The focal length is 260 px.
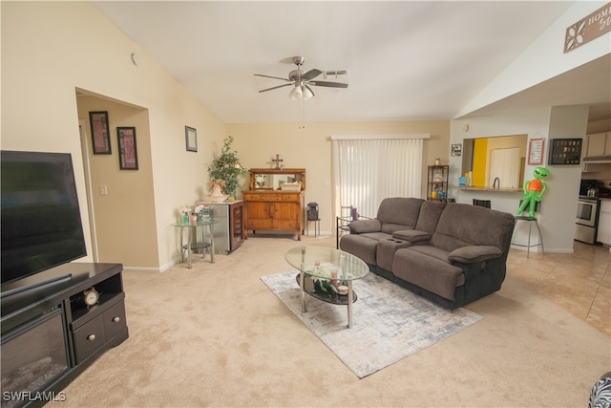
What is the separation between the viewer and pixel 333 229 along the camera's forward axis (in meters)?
5.51

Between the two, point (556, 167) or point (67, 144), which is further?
point (556, 167)

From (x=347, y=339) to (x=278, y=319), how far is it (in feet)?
2.12

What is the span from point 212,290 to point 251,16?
281cm

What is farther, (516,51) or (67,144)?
(516,51)

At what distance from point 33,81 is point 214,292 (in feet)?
7.48

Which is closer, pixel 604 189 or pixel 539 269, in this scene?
pixel 539 269

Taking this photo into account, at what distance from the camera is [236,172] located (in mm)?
4676

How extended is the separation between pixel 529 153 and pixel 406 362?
4.13 meters

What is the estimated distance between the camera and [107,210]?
3311 mm

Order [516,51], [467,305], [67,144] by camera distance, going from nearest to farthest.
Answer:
[67,144]
[467,305]
[516,51]

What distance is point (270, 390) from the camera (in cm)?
159

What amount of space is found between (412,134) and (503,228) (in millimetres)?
3051

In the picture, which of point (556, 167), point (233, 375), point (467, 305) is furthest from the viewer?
point (556, 167)

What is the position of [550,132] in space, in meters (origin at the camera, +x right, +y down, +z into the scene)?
(3.63, -1.06, 3.89)

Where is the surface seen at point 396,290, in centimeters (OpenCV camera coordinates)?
(99, 95, 286)

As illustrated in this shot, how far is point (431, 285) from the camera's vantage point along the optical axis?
8.14 feet

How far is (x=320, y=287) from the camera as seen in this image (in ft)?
7.84

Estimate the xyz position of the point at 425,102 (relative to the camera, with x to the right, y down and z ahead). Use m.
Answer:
(2.00, -1.69, 4.38)

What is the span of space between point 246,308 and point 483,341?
2009 mm

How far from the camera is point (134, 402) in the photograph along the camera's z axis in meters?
1.50

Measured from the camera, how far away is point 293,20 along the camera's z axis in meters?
2.52

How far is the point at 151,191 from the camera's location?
3.24m
